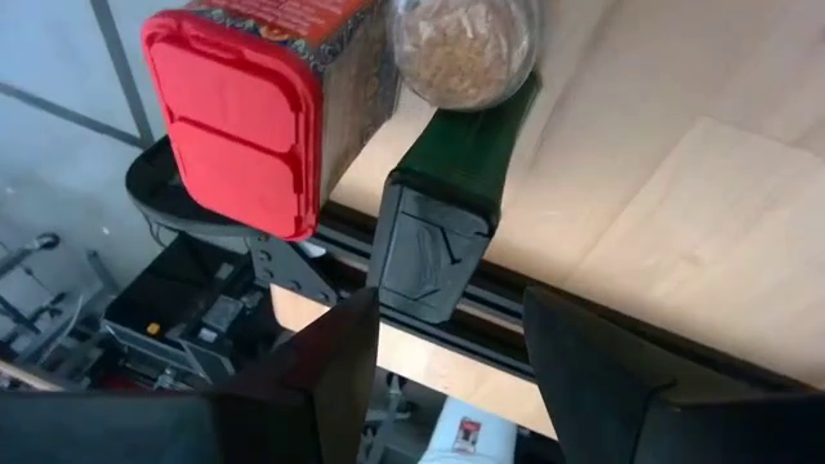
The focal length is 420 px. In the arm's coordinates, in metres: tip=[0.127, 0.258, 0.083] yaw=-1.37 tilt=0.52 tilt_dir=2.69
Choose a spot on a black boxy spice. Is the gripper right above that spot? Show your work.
Black boxy spice: pixel (445, 213)
Where the gripper would land: (461, 290)
Gap right in the picture ≈ -0.006 m
Gap up in the picture ≈ 0.024 m
Picture right, in the arm's axes = (cos(yaw), sin(yaw)) = (cos(-1.37), sin(-1.37)) = (0.199, -0.980)
Picture up, in the arm's axes = (-sin(yaw), cos(yaw)) = (0.980, 0.199)
Move = gap right × picture right + gap up × picture up = -0.006 × (0.199, -0.980) + 0.024 × (0.980, 0.199) = (0.022, 0.011) m
Target = tip + move = (0.127, 0.258) + (0.022, 0.011) = (0.149, 0.269) m
Length of the move = √(0.022² + 0.011²) = 0.025 m
Lined up (within 0.02 m)? 0.025 ≥ 0.02, so no
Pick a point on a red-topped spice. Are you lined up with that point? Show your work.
Red-topped spice: pixel (246, 117)
Where the gripper would land: (461, 290)
Gap right in the picture ≈ -0.057 m
Gap up in the picture ≈ 0.040 m
Picture right, in the arm's axes = (cos(yaw), sin(yaw)) = (cos(-1.37), sin(-1.37)) = (0.199, -0.980)
Picture up, in the arm's axes = (-sin(yaw), cos(yaw)) = (0.980, 0.199)
Move = gap right × picture right + gap up × picture up = -0.057 × (0.199, -0.980) + 0.040 × (0.980, 0.199) = (0.028, 0.064) m
Target = tip + move = (0.127, 0.258) + (0.028, 0.064) = (0.155, 0.322) m
Length of the move = √(0.028² + 0.064²) = 0.070 m
Lined up (within 0.02 m)? 0.070 ≥ 0.02, so no
